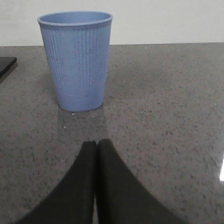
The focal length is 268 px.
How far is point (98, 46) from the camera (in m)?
0.272
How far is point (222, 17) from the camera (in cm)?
56.6
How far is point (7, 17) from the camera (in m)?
0.563
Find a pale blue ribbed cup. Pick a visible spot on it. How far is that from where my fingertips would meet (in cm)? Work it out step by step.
Where the fingertips would meet: pixel (102, 160), depth ≈ 11.7 cm
Pale blue ribbed cup: pixel (76, 60), depth ≈ 27.0 cm
Ahead = object depth - fingertip depth = 27.0 - 11.7 = 15.3 cm
Right of the fingertips ≈ -2.2 cm
Down from the fingertips ≈ -5.8 cm
Distance = √(ahead² + right² + down²) = √(15.3² + (-2.2)² + (-5.8)²) = 16.5 cm
